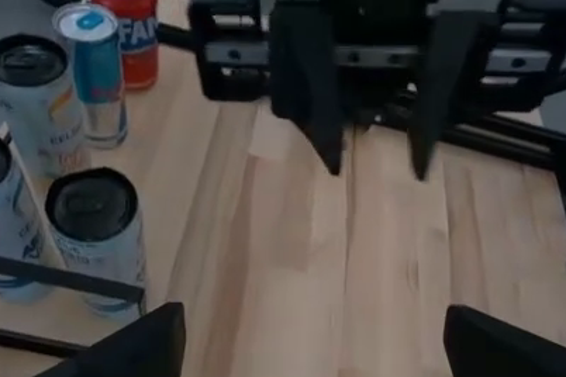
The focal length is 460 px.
how far in front of the tool tip is the blue can at (x=83, y=21), along the approach
32.9cm from the fingertips.
How much higher or lower than the tool line is the black-topped can at (x=27, y=64), as seen by the wrist camera?
7.1cm up in the wrist view.
left/right distance from the fingertips to the black-topped can at (x=27, y=64)
About 19.5cm to the left, I think.
What's the along-axis gap between the gripper tips and the black-topped can at (x=27, y=64)?
25.0cm.
Is the gripper currently to the right of the blue can at (x=83, y=21), so that it must move left? (Y/N)
Y
